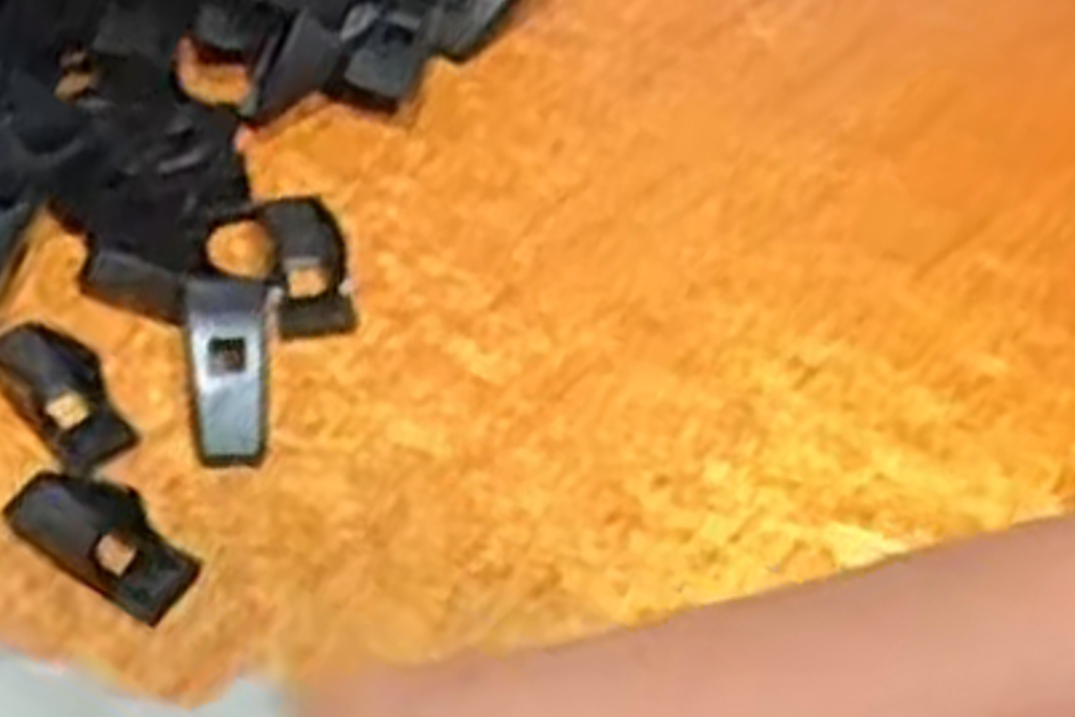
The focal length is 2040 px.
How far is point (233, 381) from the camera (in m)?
0.440
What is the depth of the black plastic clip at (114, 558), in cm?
42.4
